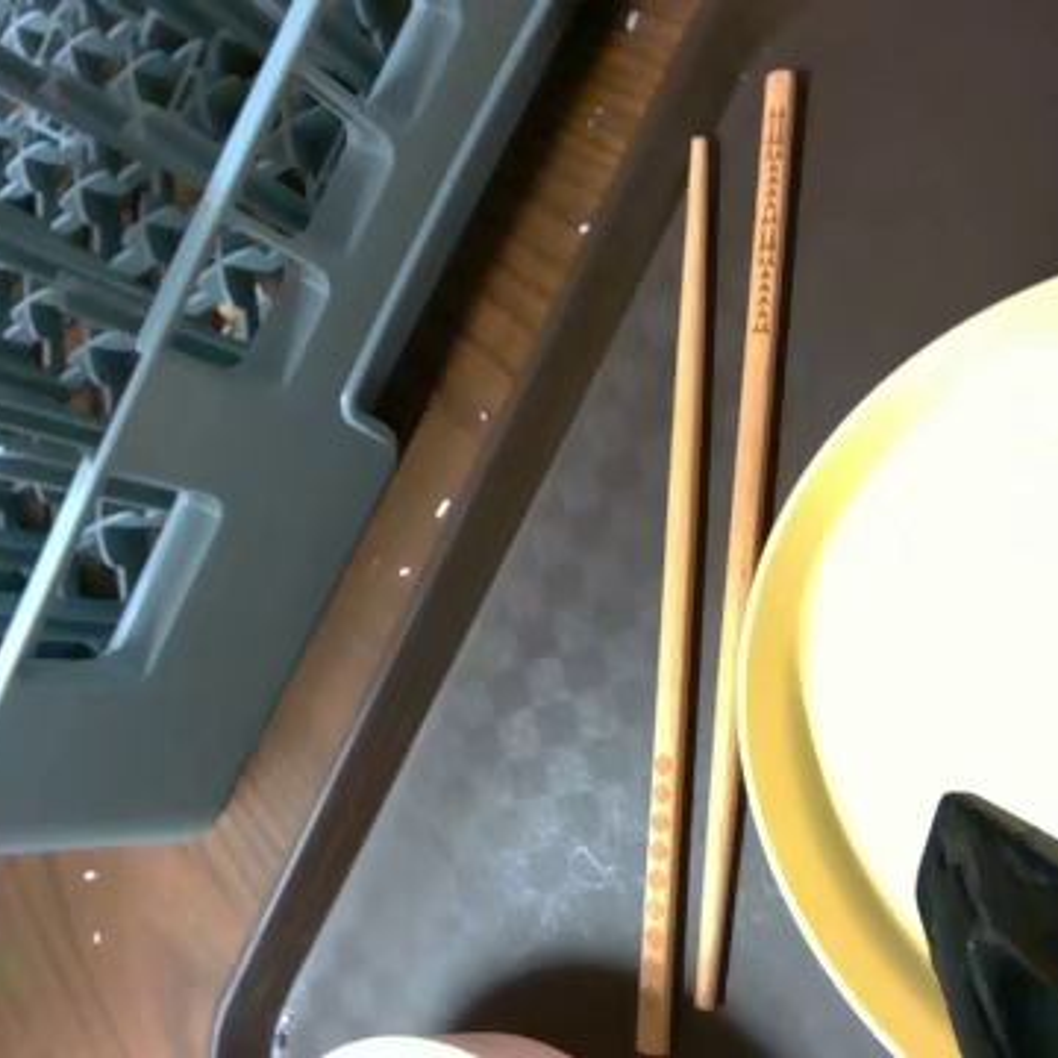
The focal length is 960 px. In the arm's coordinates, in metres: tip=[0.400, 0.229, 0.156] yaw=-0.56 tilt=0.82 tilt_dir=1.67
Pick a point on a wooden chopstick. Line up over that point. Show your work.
Wooden chopstick: pixel (777, 104)
Spot straight below the gripper: (802, 783)
Gap right in the image ≈ 0.004 m
Gap up in the image ≈ 0.177 m
Image right, in the arm's axes = (cos(yaw), sin(yaw)) = (cos(-0.56), sin(-0.56)) = (0.847, -0.531)
Image up, in the arm's axes = (-sin(yaw), cos(yaw)) = (0.531, 0.847)
Move = gap right * image right + gap up * image up = 0.004 * (0.847, -0.531) + 0.177 * (0.531, 0.847) = (0.097, 0.148) m
Target = tip + move = (0.400, 0.229) + (0.097, 0.148) = (0.497, 0.377) m
Distance to move = sqrt(0.097^2 + 0.148^2) = 0.177 m
Lined up before moving (within 0.02 m)? 0.177 >= 0.02, so no
